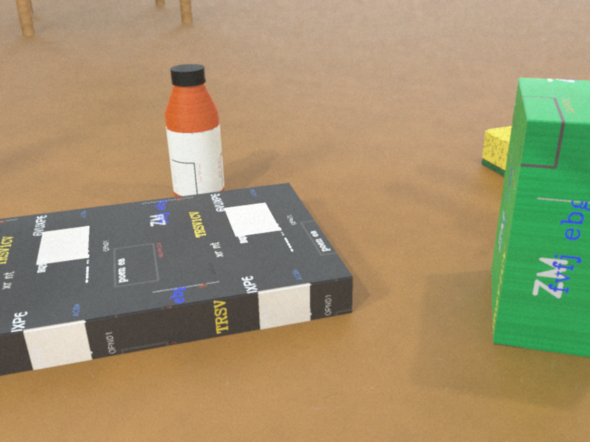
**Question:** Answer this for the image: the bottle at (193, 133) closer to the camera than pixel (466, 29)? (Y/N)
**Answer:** Y.

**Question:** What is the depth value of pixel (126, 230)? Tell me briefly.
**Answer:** The camera is 19.0 inches from pixel (126, 230).

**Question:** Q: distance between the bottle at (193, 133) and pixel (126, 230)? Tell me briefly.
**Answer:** roughly 4.5 inches

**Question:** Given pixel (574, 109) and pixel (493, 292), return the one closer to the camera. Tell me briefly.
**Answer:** Looks like pixel (574, 109).

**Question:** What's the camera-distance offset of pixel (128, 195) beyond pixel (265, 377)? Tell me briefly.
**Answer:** By about 9.6 inches.

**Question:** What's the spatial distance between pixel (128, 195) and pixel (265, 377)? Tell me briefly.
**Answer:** My estimate is 12.2 inches.

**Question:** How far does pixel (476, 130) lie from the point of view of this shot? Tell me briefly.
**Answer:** Roughly 30.5 inches.

